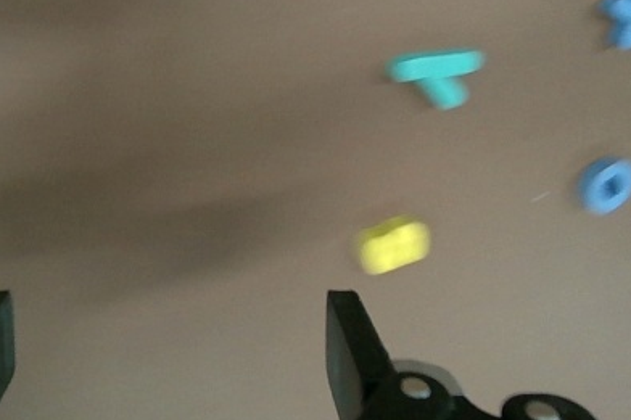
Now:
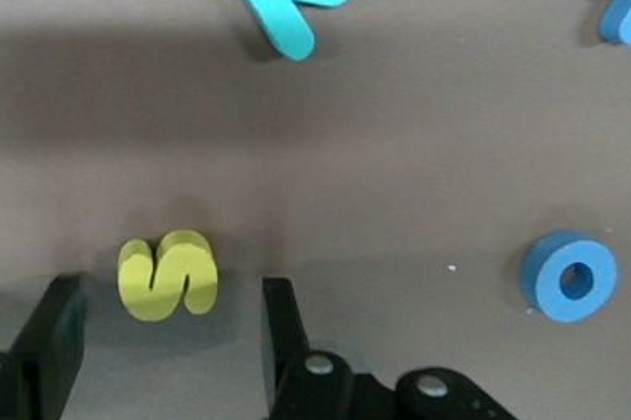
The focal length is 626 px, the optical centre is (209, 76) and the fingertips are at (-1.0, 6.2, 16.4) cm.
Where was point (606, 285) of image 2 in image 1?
[630, 184]
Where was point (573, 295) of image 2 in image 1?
[610, 196]
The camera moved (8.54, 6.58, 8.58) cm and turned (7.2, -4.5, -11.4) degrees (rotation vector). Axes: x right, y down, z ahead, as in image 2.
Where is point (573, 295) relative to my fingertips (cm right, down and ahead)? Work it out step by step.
In image 1: (610, 196)
Lens distortion: small
Without the rotation = (610, 196) rotated by (-7.2, 4.5, 11.4) degrees = (658, 380)
Parallax in x = 658 - 573 = 85 px
Pixels from centre = 658 - 209 = 449 px
Depth = (focal length × move right - pixels from centre × move ahead) / parallax = (626 × 8.54 - 449 × 8.58) / 85 = (5346.04 - 3852.42) / 85 = 1493.62 / 85 = 17.6 cm
Right of the camera ≈ 10.4 cm
Down from the camera ≈ 6.2 cm
Offset = (right, down, depth) - fingertips = (10.4, 6.2, 17.6) - (-1.0, 6.2, 16.4) = (11.4, 0.0, 1.2) cm
Is that point where the fingertips would close? no
